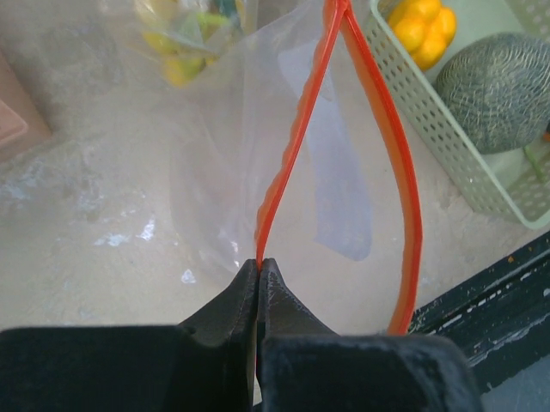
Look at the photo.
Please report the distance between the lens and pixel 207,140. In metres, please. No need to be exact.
0.38 metres
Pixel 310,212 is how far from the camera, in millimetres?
402 millimetres
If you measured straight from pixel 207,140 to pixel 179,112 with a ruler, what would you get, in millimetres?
44 millimetres
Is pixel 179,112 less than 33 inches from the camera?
yep
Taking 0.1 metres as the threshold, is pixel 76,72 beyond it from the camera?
yep
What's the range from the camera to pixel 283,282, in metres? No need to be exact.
0.11 metres
